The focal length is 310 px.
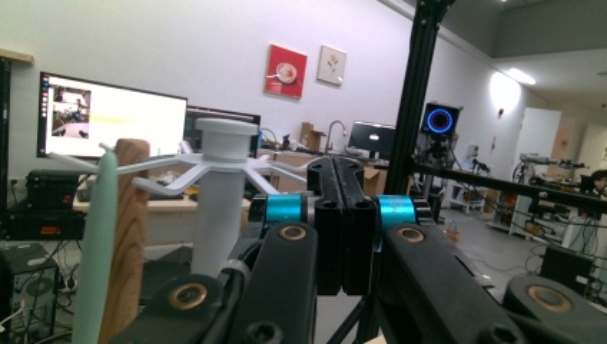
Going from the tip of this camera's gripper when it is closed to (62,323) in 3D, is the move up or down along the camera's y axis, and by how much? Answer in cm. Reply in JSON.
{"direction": "down", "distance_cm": 70.2}

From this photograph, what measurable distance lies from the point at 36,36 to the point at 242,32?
5.293 feet

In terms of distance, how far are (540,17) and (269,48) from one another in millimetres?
4749

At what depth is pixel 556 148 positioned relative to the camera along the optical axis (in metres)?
5.384

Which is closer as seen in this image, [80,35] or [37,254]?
[37,254]

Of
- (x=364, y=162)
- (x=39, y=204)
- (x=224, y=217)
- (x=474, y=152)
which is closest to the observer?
(x=224, y=217)

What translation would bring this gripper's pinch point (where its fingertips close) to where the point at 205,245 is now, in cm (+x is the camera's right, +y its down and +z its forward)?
(-4.7, 2.0, 0.3)

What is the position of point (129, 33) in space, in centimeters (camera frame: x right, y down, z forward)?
(-143.7, -113.5, 254.4)

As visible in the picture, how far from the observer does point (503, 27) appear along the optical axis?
214.61 inches

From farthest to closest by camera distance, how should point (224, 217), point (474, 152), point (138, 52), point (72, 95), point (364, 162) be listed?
point (474, 152) > point (364, 162) > point (138, 52) > point (72, 95) > point (224, 217)

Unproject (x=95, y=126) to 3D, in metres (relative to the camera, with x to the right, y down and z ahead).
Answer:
(-0.969, -0.207, 1.433)

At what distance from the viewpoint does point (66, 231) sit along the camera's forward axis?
7.483 feet

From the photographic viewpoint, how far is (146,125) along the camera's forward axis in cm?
156.4

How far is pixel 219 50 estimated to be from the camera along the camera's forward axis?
9.735ft

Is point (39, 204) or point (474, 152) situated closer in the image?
point (39, 204)

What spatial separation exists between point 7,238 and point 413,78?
2738 millimetres

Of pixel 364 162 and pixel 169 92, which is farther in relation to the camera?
pixel 364 162

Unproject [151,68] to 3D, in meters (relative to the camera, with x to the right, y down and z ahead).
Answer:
(-1.319, -0.892, 2.670)

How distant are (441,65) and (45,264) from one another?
523.5cm

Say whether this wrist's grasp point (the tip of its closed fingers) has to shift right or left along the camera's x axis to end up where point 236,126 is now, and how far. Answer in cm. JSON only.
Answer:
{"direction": "left", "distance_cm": 3.6}

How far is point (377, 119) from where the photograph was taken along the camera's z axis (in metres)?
4.085

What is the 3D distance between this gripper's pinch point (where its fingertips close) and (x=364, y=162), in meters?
3.478

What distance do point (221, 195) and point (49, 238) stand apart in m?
2.809

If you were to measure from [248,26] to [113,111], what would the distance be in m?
2.007

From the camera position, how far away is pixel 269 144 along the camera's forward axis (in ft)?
10.201

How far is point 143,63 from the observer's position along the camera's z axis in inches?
103.87

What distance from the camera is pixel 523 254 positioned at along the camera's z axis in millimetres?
3591
